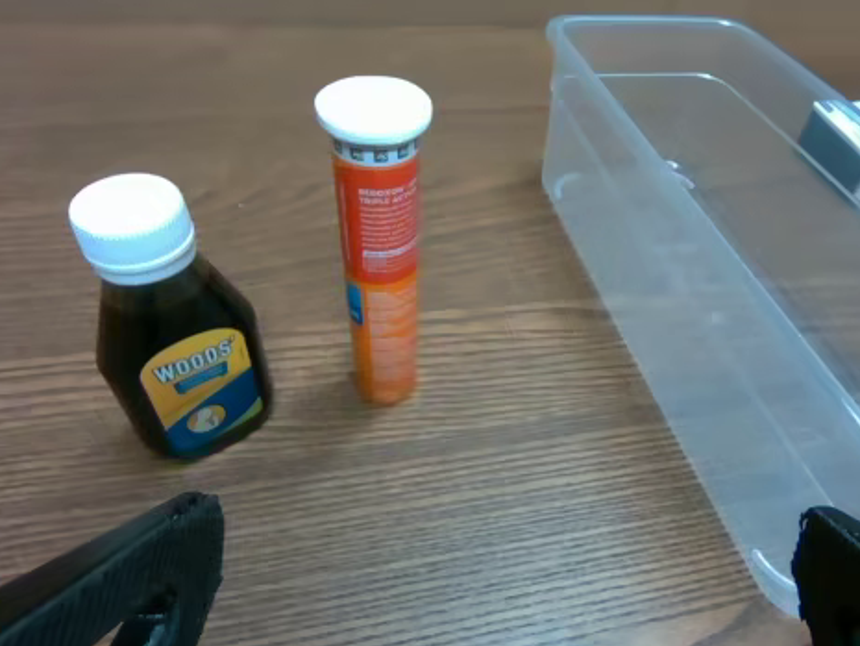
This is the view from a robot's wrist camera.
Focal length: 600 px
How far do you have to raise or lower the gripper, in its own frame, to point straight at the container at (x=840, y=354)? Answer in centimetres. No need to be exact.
down by 9

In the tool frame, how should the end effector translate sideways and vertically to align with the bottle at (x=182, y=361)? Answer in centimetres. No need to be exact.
left by 11 / down by 3

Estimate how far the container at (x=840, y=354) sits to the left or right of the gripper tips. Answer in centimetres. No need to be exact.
right by 18

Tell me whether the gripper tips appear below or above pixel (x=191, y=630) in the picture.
above

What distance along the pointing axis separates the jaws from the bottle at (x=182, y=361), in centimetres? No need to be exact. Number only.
10

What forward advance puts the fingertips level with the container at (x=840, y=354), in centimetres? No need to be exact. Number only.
21

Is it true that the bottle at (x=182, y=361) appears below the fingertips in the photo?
no

